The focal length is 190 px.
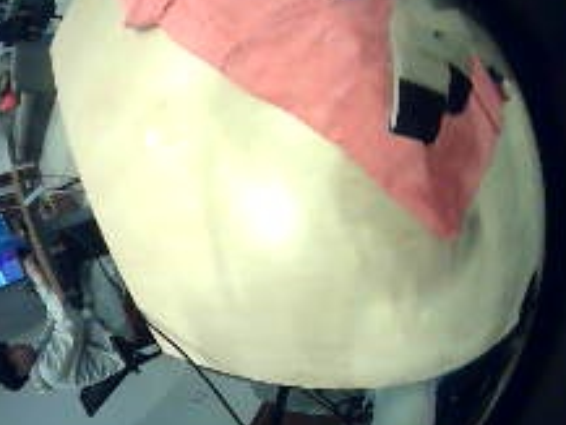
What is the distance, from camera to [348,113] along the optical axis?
125 mm

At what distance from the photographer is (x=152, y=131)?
157 millimetres

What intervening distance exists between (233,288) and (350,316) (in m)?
0.115

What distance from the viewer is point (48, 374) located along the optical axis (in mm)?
225

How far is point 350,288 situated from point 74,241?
6.577 ft

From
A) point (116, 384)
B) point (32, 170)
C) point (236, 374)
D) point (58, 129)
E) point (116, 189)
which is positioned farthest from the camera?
point (32, 170)

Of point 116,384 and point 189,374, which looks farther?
point 189,374

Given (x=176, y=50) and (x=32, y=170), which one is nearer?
(x=176, y=50)

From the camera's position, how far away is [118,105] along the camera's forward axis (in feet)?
0.509

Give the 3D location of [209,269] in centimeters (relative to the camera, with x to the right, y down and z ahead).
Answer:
(-7.3, 6.1, 19.0)

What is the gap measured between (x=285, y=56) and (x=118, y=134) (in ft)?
0.665

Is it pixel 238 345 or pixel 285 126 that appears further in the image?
pixel 238 345

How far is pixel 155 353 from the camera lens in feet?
2.607

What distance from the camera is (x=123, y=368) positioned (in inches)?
23.78

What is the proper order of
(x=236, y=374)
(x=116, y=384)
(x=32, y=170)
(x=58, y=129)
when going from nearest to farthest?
(x=236, y=374) < (x=116, y=384) < (x=58, y=129) < (x=32, y=170)

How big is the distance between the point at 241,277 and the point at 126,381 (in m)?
2.220

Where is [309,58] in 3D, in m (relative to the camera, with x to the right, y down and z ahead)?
(0.027, -0.101, 0.118)

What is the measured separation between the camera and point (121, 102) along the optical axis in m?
0.153

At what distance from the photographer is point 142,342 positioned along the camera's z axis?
72.8 centimetres

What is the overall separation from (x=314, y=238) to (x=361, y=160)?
0.064m

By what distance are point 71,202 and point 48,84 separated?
1.662 metres

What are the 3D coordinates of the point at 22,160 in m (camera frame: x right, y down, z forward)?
(-4.073, -1.046, 1.169)

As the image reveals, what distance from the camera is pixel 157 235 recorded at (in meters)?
0.196
